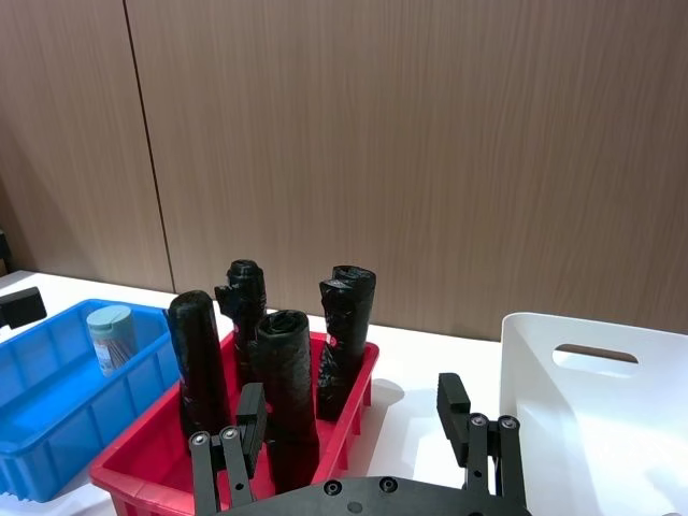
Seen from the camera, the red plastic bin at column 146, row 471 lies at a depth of 367 millimetres.
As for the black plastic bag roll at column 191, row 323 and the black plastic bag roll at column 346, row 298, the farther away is the black plastic bag roll at column 346, row 298.
